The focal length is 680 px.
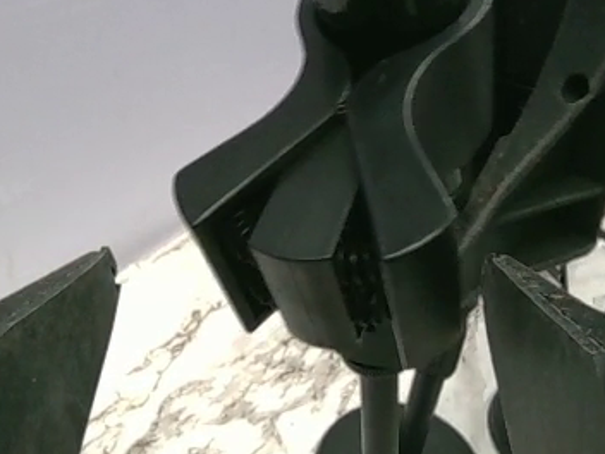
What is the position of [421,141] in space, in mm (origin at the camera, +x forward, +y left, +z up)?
(136, -24, 17)

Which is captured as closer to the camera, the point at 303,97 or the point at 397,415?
the point at 303,97

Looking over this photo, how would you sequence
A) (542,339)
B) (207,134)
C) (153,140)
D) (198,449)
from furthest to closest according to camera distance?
(207,134)
(153,140)
(198,449)
(542,339)

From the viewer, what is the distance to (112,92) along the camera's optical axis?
0.490 m

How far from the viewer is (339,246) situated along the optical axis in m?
0.116

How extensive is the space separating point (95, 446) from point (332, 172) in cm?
37.2

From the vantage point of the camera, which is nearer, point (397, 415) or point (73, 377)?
point (73, 377)

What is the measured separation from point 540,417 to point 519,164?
3.86 inches

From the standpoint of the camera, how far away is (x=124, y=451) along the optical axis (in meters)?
0.435

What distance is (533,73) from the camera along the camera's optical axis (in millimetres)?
223

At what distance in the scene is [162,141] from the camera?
1.840ft

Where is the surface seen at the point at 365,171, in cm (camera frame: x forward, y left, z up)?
(12.1, -1.1, 1.0)

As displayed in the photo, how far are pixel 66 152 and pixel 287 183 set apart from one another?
38.9cm

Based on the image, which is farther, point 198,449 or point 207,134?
point 207,134

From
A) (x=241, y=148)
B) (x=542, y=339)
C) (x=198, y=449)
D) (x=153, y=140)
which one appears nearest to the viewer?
(x=542, y=339)

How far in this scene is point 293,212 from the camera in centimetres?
12.1

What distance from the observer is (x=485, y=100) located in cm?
14.7

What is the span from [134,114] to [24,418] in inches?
17.11

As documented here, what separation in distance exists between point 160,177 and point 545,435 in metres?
0.501

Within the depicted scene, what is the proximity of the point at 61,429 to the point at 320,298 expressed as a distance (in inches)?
2.05

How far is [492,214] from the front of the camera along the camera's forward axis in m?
0.194

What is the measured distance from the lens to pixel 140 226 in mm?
581

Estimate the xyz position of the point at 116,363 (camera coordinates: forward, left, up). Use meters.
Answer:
(0.492, 0.133, -0.097)
